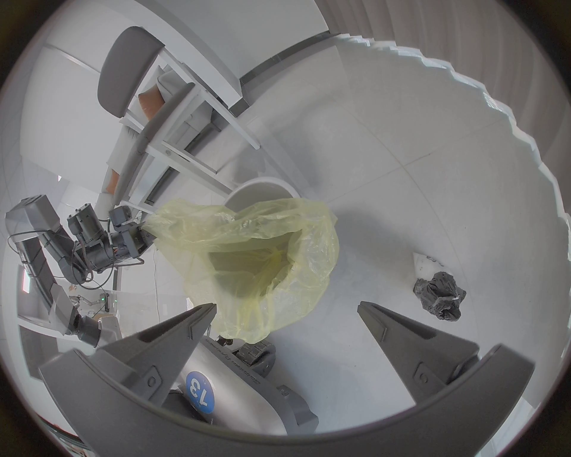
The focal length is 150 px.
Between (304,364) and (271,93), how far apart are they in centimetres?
149.1

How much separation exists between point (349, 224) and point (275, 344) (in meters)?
0.429

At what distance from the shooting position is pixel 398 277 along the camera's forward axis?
317 millimetres

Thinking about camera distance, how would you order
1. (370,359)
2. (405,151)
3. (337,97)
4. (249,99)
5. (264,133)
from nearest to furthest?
(370,359) < (405,151) < (337,97) < (264,133) < (249,99)

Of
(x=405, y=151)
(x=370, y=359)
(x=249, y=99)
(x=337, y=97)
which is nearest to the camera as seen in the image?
(x=370, y=359)

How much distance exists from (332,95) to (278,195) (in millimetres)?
722

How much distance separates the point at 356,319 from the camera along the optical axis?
33.7cm

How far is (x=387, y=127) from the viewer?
0.424 m

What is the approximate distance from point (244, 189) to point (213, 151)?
3.175 feet

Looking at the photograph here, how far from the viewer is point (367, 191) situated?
41.3 cm

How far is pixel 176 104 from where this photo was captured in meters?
0.297

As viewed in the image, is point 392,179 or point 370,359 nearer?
point 370,359

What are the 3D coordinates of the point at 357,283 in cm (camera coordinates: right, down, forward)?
(18.7, 14.0, 36.4)

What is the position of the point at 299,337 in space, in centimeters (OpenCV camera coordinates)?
(4.1, 31.2, 38.9)

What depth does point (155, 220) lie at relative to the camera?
222 mm

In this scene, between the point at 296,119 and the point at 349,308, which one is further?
the point at 296,119

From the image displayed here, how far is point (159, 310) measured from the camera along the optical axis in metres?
0.809

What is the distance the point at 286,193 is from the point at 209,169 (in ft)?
2.627

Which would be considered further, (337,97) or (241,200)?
(337,97)

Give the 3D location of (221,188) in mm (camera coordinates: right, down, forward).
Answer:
(-193, -123, 439)

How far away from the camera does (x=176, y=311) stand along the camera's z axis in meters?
0.705

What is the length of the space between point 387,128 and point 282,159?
0.429 meters

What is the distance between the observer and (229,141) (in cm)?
93.5
